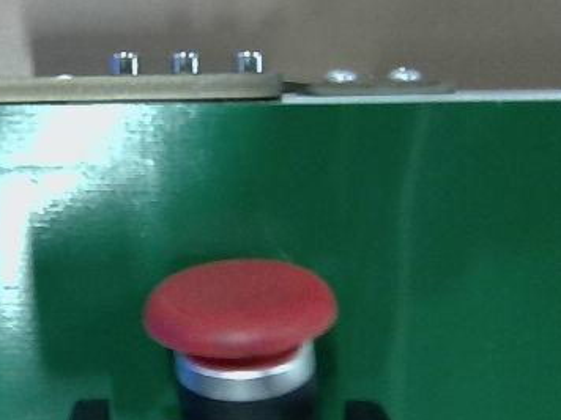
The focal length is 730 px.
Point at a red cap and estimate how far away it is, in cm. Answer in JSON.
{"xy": [241, 309], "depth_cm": 15.5}
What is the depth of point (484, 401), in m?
0.176
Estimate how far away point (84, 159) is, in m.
0.164
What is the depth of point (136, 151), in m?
0.164
